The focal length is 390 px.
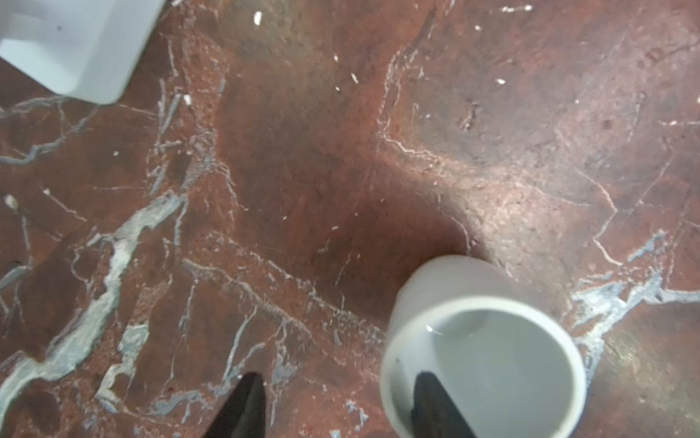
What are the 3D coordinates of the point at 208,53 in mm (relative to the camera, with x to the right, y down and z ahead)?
(-41, -45, 108)

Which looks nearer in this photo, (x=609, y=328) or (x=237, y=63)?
(x=237, y=63)

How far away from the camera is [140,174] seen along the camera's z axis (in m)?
0.120

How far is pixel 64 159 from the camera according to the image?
0.119 m

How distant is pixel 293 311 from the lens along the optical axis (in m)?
0.133

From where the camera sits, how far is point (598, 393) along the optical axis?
139 mm

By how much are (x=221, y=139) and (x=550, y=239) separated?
105mm

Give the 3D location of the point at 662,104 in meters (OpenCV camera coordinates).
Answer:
(0.088, -0.031, 0.110)

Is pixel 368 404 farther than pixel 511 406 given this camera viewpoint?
Yes

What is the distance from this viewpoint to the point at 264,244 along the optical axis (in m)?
0.126

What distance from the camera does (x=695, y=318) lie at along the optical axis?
0.425ft

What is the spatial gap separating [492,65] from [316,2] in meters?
0.052

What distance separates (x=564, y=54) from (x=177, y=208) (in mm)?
123

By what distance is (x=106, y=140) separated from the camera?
4.61 inches

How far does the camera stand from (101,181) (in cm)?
12.1

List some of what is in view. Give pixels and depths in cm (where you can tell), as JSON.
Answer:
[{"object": "brown marble desk", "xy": [509, 68], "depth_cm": 10.8}, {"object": "small white cup", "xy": [442, 291]}]

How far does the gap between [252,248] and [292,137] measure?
0.119ft
